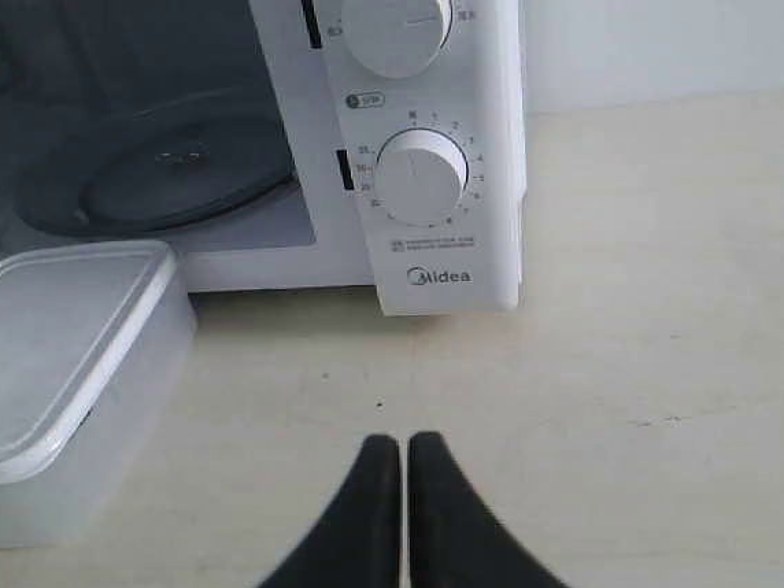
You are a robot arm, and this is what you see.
Say the depth of the flat lipped lid located at (65,372). Use a full sentence.
From the viewpoint of this photo, the flat lipped lid located at (65,372) is 34.4 cm away.
How far must I translate sideways so my jaws align with the flat lipped lid located at (65,372)? Use a full sentence.
I need to move sideways to line up with the flat lipped lid located at (65,372), and the move is 17.1 cm to the left.
